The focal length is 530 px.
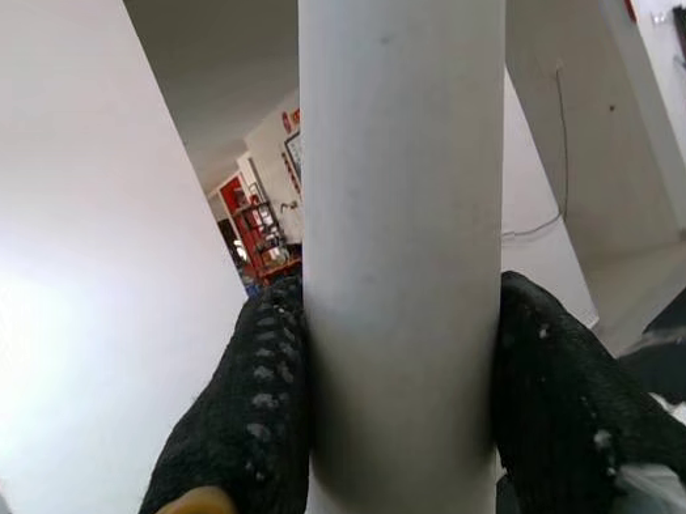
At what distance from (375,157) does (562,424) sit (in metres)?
0.04

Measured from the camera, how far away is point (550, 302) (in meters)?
0.08

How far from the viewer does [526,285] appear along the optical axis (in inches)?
3.33

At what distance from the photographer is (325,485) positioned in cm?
8.2

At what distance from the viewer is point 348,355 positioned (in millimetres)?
75

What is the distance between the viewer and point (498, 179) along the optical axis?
0.07 metres

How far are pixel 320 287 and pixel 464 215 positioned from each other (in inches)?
0.90

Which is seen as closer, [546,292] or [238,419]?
[238,419]

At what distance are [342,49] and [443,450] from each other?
0.06 meters

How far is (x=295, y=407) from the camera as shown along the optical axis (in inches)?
2.65

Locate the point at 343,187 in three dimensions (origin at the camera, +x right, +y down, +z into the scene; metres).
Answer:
(0.000, -0.009, 0.072)

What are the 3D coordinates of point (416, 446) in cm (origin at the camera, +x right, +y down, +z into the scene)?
(1.1, 2.7, 7.5)

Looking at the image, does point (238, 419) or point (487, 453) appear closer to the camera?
point (238, 419)

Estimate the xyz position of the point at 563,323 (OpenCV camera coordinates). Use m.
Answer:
(0.031, 0.009, 0.074)

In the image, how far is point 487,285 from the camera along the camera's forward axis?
0.250 ft

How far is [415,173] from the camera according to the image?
6.8cm

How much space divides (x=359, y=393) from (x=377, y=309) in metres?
0.01

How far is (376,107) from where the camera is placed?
0.222 ft

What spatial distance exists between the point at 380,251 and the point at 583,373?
0.03 metres
